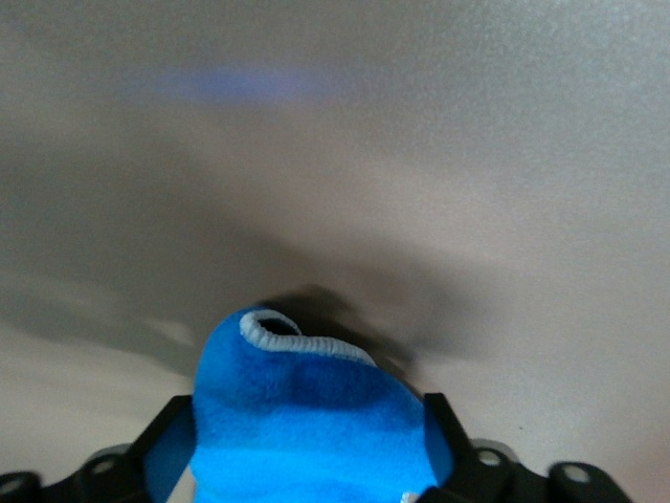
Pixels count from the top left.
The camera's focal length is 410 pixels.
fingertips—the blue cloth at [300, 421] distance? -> It measures 3.2 centimeters.
